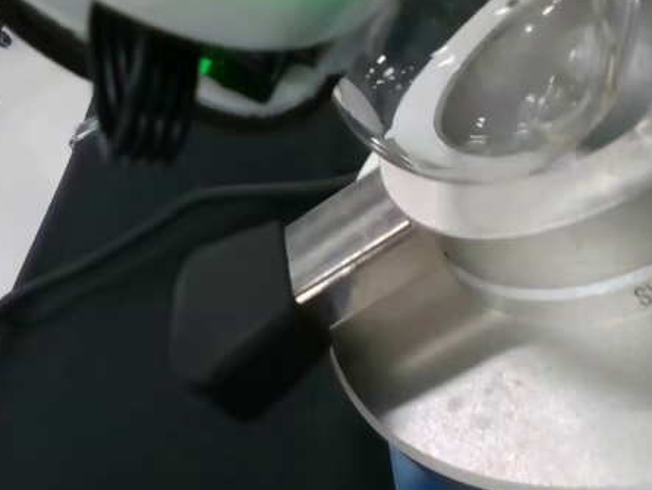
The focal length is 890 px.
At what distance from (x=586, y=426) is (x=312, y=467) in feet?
0.56

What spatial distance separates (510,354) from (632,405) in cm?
2.7

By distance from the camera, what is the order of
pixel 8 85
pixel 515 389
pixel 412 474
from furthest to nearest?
pixel 8 85 > pixel 412 474 > pixel 515 389

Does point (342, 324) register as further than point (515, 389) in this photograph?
Yes

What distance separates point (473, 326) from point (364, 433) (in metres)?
0.14

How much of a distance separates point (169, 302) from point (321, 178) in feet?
0.31

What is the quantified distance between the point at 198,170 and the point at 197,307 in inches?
12.12

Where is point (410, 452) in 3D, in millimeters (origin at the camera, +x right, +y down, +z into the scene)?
(16, 40, 171)

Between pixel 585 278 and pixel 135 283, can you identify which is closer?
pixel 585 278

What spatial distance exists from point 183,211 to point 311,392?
166 millimetres

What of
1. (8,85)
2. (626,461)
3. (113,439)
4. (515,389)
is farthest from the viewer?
(8,85)

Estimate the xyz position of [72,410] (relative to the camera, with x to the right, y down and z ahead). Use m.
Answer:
(-0.121, 0.079, 0.421)

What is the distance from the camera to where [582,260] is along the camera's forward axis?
153 millimetres

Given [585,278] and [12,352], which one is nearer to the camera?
[585,278]

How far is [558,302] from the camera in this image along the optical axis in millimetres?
163

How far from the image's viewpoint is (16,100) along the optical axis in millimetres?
3391

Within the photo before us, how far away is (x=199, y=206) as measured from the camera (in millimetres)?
461

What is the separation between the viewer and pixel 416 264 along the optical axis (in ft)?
0.61

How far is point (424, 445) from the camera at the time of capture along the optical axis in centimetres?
17.0

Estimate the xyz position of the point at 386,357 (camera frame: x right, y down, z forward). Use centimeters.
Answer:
(1.3, 2.4, 19.0)

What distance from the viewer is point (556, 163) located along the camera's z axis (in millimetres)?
156

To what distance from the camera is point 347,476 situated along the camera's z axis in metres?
0.30

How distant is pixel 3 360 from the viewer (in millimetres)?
491
